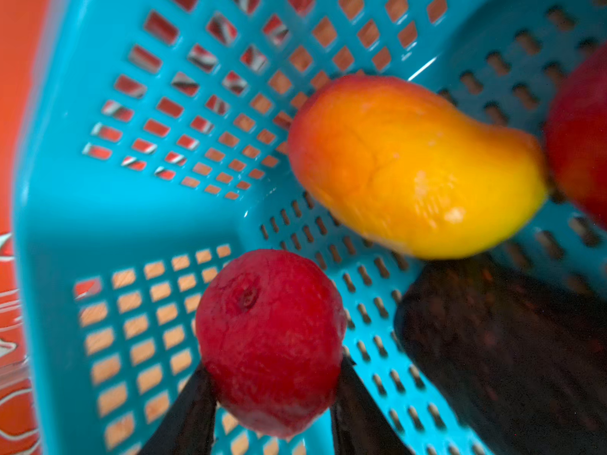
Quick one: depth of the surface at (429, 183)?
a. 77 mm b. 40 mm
a.
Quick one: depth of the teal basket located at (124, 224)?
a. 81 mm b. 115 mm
b.
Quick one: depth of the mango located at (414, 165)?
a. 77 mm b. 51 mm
a.
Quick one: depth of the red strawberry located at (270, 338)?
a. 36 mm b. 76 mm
b.
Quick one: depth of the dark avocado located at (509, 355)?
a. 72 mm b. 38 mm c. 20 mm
a.
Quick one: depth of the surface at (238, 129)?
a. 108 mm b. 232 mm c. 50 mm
a.
